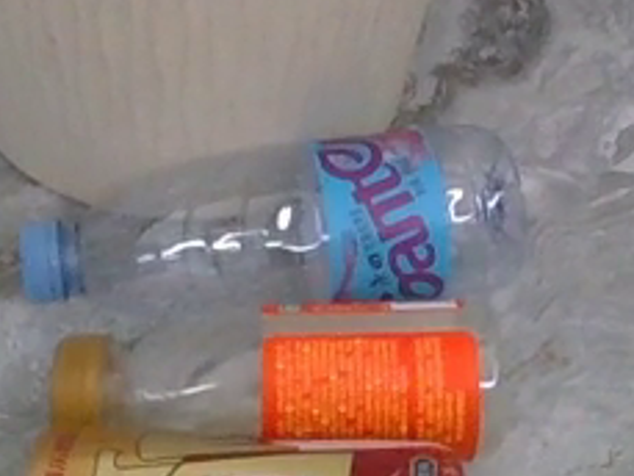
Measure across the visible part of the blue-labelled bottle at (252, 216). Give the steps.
Actual span: about 19.1 cm
Edge pixels: (38, 222), (525, 210)
Span in the image = sqrt((525 - 38)^2 + (222 - 210)^2) = 487 px
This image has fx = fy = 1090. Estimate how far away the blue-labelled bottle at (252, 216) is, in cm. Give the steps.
Distance from the camera = focal length * actual span / span in the image = 1090 * 19.1 / 487 = 42.7 cm
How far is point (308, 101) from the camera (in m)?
0.449
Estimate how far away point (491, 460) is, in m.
0.416
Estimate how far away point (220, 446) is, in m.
0.342
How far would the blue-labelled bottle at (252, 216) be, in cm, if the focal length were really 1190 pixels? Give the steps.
Distance from the camera = focal length * actual span / span in the image = 1190 * 19.1 / 487 = 46.7 cm
